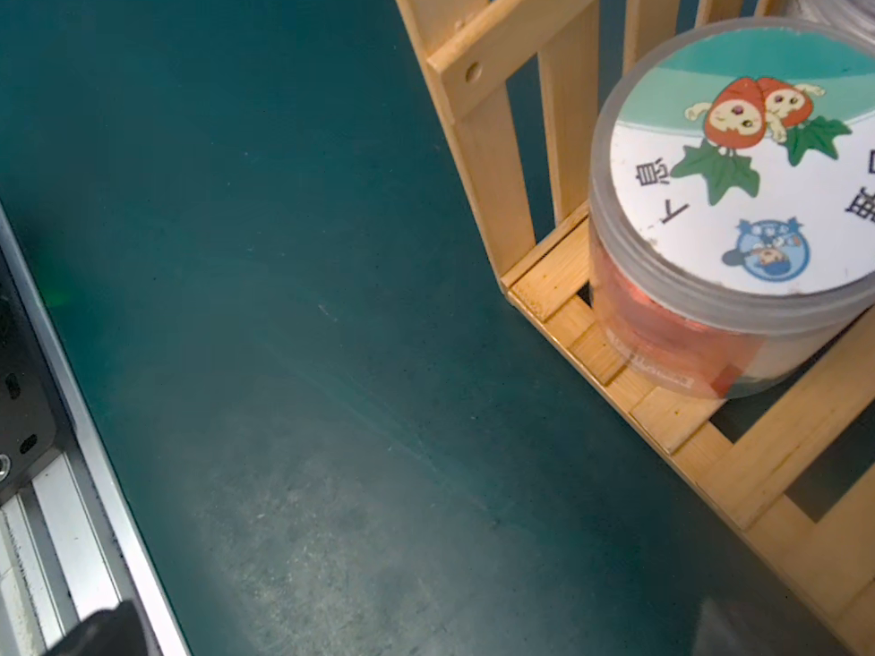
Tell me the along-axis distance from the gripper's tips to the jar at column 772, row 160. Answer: 0.094 m
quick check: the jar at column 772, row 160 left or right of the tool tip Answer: right
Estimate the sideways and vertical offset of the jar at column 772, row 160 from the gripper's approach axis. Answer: right by 0.092 m, then up by 0.049 m
